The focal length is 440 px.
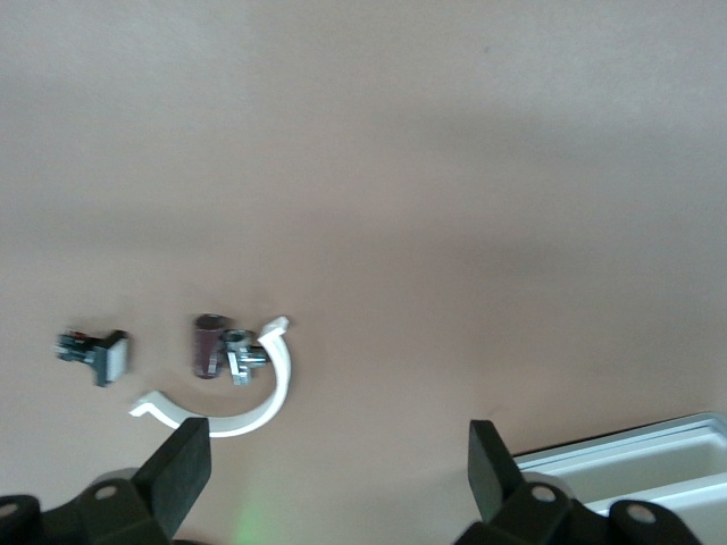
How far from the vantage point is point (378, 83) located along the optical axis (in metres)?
0.365

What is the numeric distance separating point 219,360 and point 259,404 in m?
0.082

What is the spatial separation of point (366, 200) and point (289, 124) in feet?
0.309

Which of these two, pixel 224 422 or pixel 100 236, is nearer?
pixel 100 236

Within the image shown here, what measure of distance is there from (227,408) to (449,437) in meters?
0.263

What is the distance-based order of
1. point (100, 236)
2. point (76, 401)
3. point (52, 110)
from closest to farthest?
1. point (52, 110)
2. point (100, 236)
3. point (76, 401)

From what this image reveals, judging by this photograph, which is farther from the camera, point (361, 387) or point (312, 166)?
point (361, 387)

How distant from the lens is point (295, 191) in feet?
1.309

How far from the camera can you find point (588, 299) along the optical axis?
1.513ft

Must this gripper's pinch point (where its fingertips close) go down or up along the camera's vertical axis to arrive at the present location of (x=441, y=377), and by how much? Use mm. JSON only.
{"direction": "down", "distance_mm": 50}

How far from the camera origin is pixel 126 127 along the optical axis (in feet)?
1.212

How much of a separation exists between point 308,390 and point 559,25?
1.379 ft

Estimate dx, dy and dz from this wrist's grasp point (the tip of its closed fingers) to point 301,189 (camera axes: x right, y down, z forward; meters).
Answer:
(-0.049, -0.142, 0.234)

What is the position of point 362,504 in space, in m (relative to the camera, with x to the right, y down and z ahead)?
(-0.005, 0.296, 0.571)

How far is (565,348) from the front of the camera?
48.5 centimetres

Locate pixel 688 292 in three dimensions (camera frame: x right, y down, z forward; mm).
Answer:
(343, 16, 464)

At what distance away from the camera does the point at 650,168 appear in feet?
1.334

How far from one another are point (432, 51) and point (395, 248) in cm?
17.3

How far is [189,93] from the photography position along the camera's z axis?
361 mm

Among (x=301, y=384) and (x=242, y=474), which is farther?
(x=242, y=474)

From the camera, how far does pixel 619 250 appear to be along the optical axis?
17.32 inches

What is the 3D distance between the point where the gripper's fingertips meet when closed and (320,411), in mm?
354

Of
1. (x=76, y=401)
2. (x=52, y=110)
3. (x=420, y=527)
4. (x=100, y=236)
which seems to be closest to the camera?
(x=52, y=110)

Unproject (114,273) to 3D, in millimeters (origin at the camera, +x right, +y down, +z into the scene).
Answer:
(-244, -4, 422)

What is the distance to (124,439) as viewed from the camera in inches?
19.96

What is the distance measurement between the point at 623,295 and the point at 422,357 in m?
0.222

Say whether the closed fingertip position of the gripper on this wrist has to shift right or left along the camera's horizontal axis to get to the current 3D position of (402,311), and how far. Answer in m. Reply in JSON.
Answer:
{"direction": "right", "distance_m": 0.047}
